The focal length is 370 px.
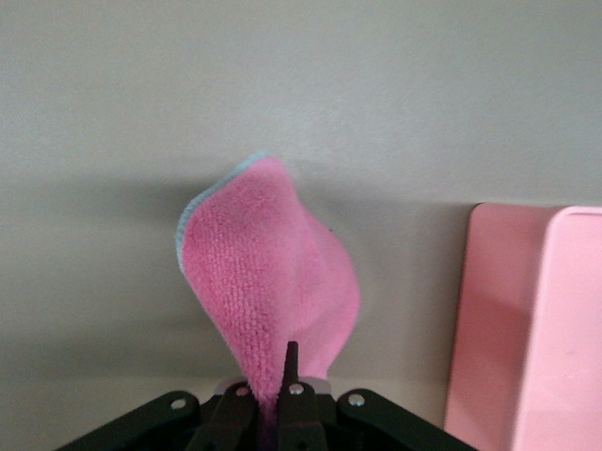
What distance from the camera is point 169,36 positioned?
258mm

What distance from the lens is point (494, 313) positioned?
0.249 m

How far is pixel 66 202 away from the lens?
274mm

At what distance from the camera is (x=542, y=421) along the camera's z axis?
0.329 m

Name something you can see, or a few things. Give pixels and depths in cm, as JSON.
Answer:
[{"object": "cloth", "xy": [273, 282], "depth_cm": 13.1}]

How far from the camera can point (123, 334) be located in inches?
11.64

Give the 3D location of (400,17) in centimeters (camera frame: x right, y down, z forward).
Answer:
(7.1, -15.4, 26.5)

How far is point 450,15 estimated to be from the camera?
0.874ft

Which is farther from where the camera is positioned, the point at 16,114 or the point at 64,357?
the point at 64,357

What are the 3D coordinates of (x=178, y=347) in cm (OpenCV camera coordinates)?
(-10.4, 10.0, 30.1)

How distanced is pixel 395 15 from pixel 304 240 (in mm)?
183

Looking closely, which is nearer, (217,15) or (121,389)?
(217,15)

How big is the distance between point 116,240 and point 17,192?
0.079 m

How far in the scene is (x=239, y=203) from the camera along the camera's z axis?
0.143m

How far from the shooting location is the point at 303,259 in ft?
0.681

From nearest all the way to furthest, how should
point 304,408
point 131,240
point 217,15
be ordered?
point 304,408
point 217,15
point 131,240

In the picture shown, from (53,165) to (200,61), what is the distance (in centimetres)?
13.5

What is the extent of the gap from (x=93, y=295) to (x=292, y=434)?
0.259 m
